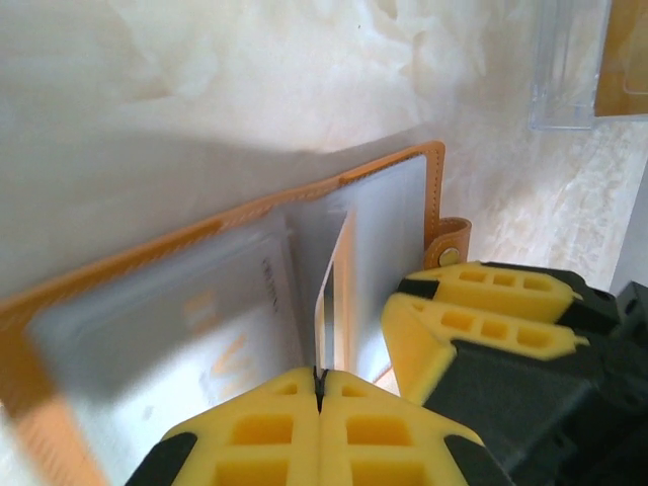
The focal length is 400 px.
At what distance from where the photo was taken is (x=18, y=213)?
7.9 centimetres

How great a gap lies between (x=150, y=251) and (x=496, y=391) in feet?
0.338

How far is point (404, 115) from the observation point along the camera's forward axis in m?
0.153

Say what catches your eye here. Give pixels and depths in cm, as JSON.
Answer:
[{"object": "credit card", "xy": [326, 304], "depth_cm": 14.3}]

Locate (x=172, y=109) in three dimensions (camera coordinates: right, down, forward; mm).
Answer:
(-34, -32, 94)

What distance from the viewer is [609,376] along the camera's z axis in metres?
0.105

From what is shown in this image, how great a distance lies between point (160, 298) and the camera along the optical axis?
0.330ft

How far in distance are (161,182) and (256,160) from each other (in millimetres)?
28

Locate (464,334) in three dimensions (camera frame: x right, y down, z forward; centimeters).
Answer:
(4.6, 2.8, 12.5)

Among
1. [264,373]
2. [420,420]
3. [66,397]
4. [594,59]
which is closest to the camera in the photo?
[420,420]

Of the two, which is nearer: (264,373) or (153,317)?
(153,317)

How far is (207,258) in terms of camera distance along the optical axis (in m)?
0.108

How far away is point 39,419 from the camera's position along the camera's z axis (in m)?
0.090

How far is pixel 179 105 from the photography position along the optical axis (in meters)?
0.095

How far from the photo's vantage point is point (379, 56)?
13.5cm

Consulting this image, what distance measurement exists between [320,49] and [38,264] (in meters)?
0.093

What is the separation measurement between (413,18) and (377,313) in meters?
0.113

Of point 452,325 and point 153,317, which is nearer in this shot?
point 153,317
